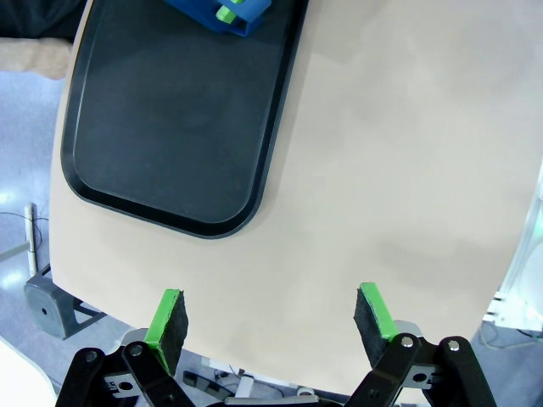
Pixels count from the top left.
Given the point at (385, 333) and the point at (289, 153), return the one closer to the camera. Answer in JSON.

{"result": "point at (385, 333)"}

Which one is closer up, the point at (413, 125) or the point at (256, 389)? Answer in JSON.

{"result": "point at (413, 125)"}

i need the depth for the point at (323, 88)
(Unit: meters) No need to be exact. Answer in JSON.

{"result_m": 0.28}

how far away is the point at (289, 153) from the point at (369, 141)
(Unit: meters) No need to be exact. Answer in JSON.

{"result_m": 0.08}

Depth of the point at (420, 32) from the viewer (meters)? No need to be exact. Answer in JSON.

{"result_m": 0.25}

Guess how far the point at (369, 141) is from the lens. (Unit: meters) No need to be exact. Answer in JSON.

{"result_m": 0.28}

